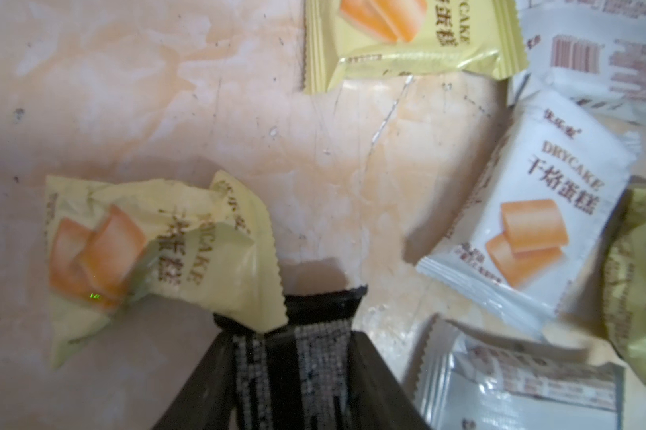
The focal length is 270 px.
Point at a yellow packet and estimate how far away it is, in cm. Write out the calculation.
Pixel: (398, 15)
Edge pixels: (306, 26), (517, 19)
Size in the image = √((517 − 306)² + (26 − 19)²) = 211 px
Actual size ≈ 8.0 cm
Depth = focal length × actual size / size in the image = 270 × 8.0 / 211 = 10.2 cm
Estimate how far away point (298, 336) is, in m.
0.085
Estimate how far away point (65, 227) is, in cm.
7.5
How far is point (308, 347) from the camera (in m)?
0.085
